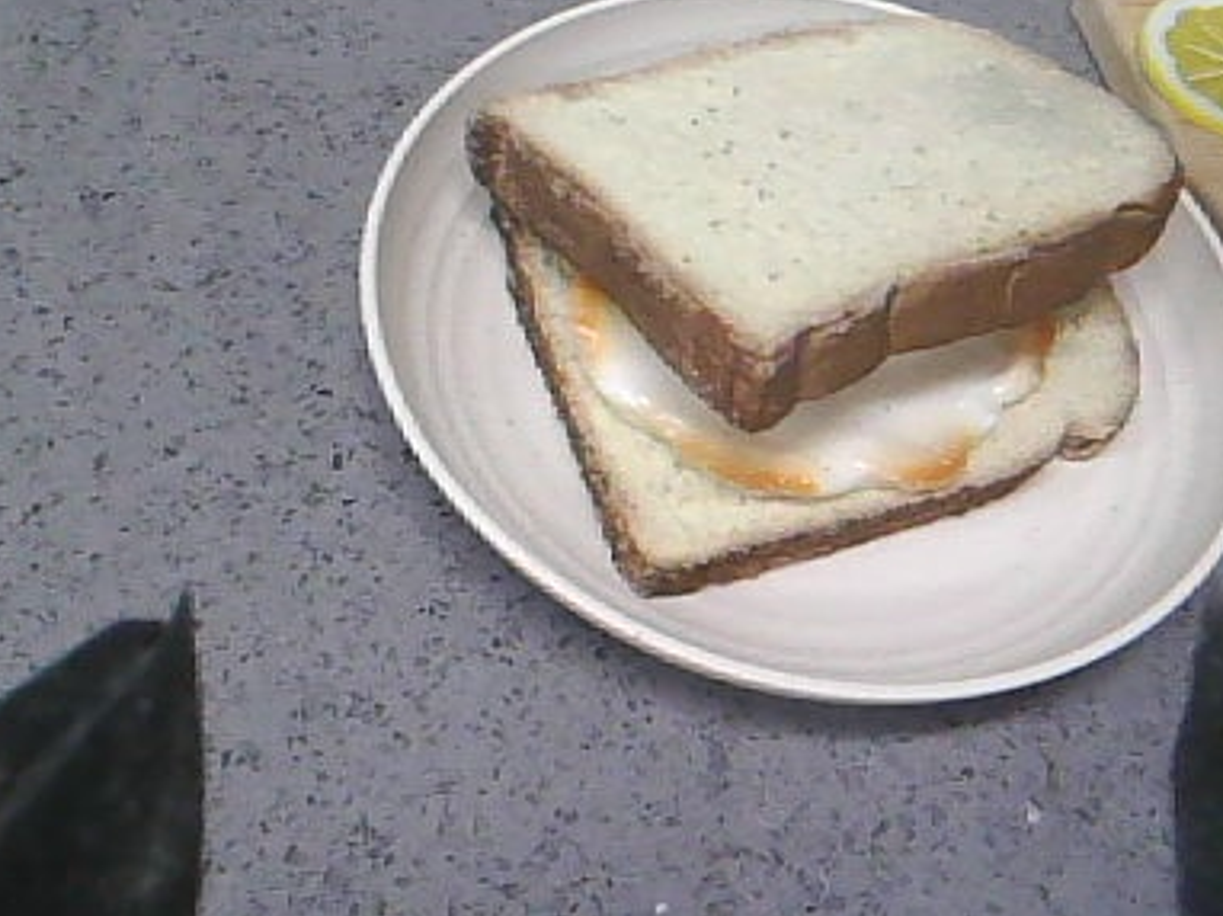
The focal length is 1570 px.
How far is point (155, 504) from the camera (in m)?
0.313
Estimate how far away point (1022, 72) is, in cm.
36.9
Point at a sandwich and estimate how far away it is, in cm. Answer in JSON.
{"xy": [814, 257], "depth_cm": 31.1}
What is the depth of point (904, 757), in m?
0.304
